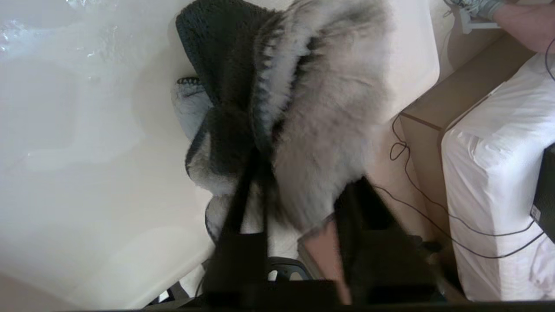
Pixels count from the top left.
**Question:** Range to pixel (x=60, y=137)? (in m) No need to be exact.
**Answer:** 0.17 meters

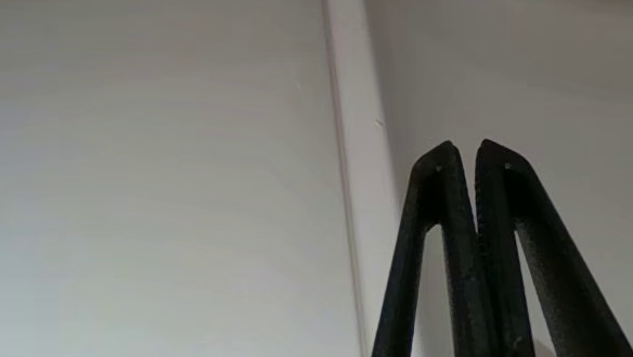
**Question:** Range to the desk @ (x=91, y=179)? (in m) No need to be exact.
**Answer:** 0.34 meters

